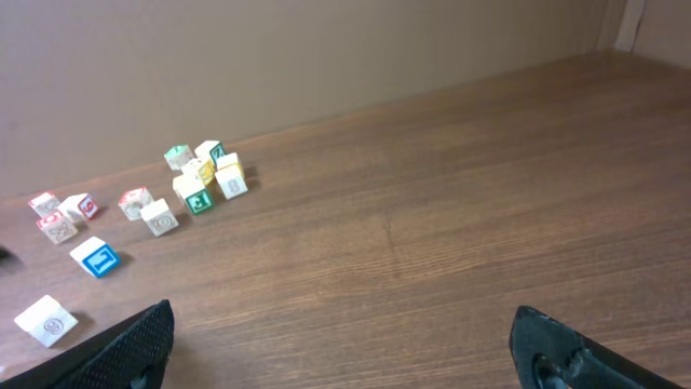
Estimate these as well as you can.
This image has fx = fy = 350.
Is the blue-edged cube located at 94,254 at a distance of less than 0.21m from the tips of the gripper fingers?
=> No.
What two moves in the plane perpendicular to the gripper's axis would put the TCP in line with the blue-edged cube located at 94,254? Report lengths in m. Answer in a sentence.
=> The sideways and vertical offset from the gripper's axis to the blue-edged cube located at 94,254 is 0.275m to the left and 0.148m down.
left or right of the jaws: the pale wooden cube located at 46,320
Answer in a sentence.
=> The answer is left.
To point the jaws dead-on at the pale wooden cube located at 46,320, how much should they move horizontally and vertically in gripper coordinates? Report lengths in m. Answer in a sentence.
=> It's 0.272m to the left and 0.167m down in the gripper's frame.
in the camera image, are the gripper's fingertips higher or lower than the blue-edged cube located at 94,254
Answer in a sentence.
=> In the camera image, the gripper's fingertips appear lower than the blue-edged cube located at 94,254.
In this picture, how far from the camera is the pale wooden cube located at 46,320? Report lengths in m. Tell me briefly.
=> About 0.318m.
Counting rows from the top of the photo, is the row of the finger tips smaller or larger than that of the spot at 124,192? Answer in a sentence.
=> The row number is larger for the finger tips.
